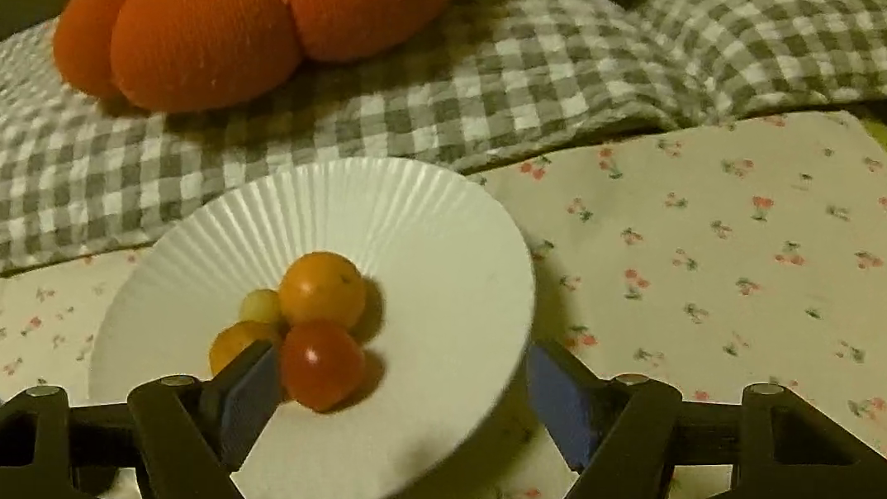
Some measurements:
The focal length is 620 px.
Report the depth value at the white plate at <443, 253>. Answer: 0.290m, roughly.
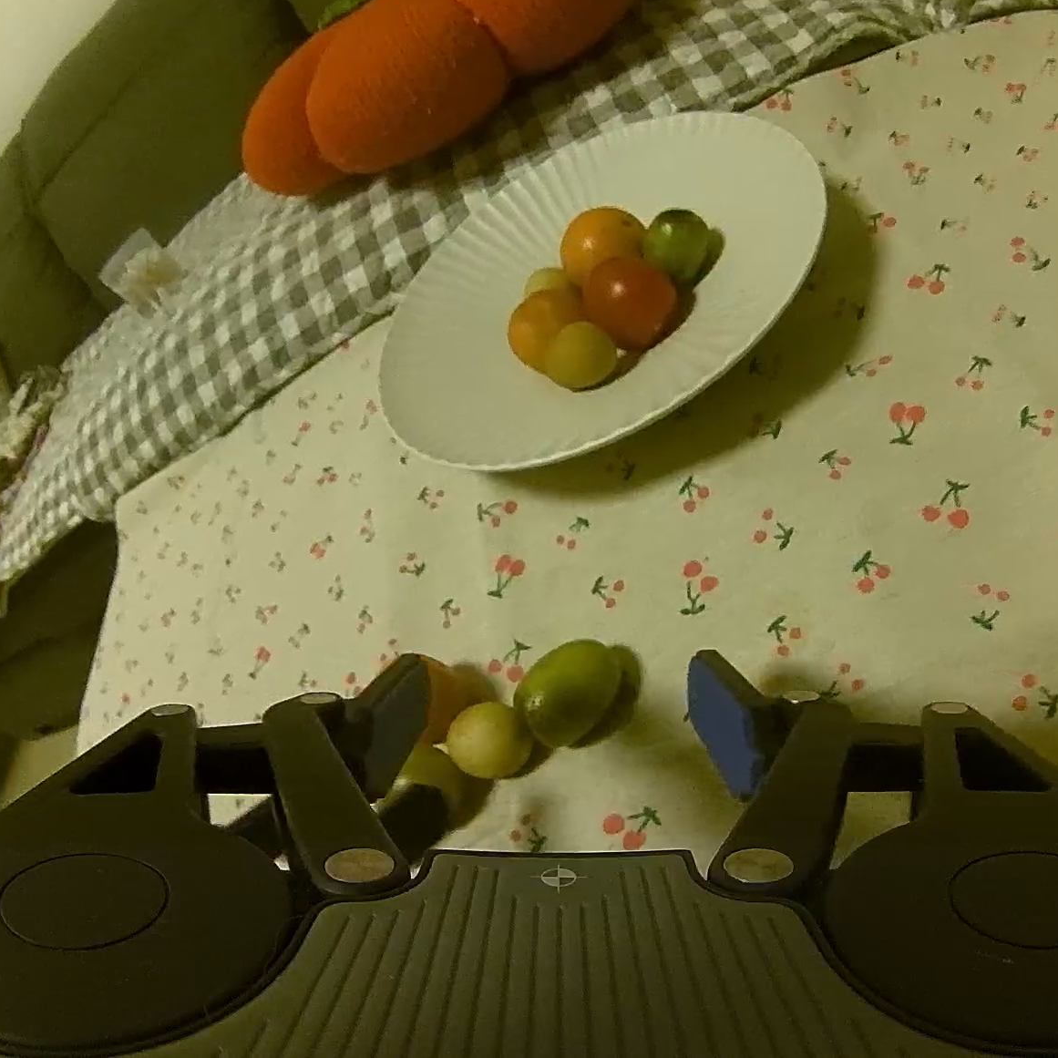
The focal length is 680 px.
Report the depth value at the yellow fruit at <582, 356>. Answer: 0.250m, roughly.
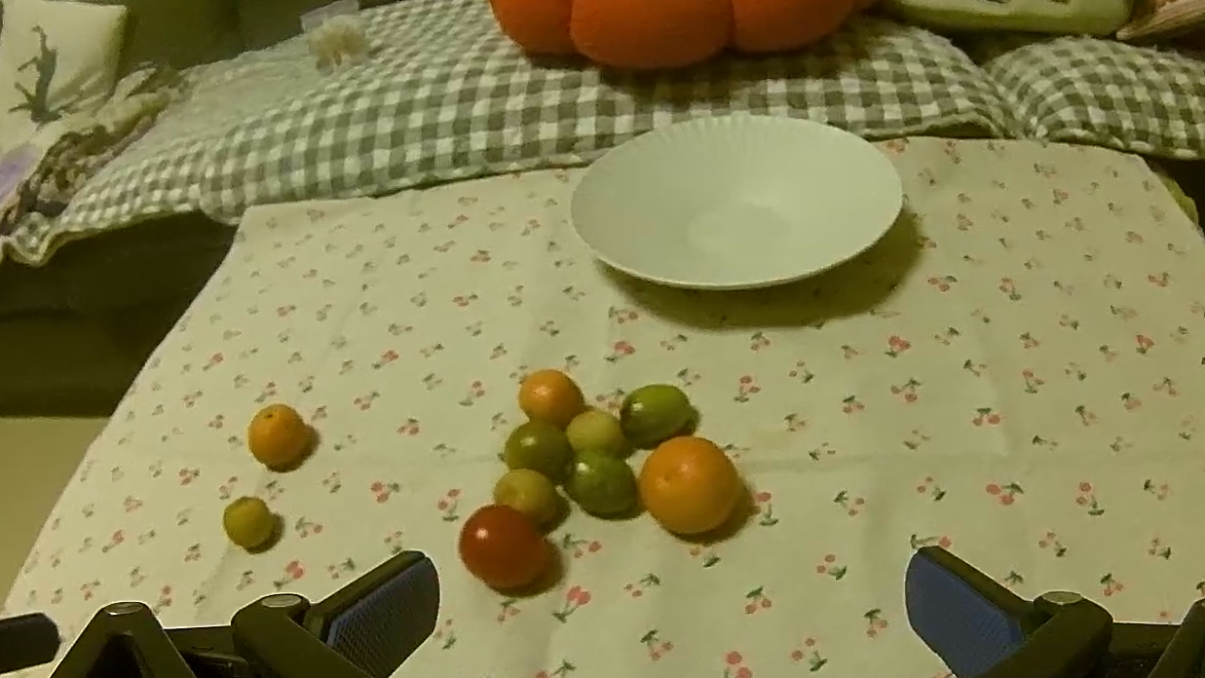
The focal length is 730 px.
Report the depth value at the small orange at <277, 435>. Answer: 0.358m, roughly.
